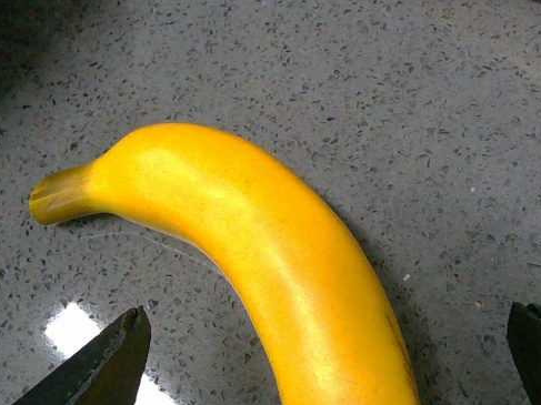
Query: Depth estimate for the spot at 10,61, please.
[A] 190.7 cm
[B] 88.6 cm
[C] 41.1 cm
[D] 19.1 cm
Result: [D] 19.1 cm
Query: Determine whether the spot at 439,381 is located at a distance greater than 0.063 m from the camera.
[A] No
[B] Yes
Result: [B] Yes
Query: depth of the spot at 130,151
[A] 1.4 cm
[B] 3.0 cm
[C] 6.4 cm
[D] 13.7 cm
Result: [D] 13.7 cm
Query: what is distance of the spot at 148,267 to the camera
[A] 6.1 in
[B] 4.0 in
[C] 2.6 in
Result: [A] 6.1 in
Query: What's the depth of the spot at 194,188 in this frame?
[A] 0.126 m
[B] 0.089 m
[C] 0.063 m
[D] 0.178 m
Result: [A] 0.126 m
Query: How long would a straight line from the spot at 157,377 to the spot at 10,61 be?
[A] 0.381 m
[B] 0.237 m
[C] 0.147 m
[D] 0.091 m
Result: [C] 0.147 m
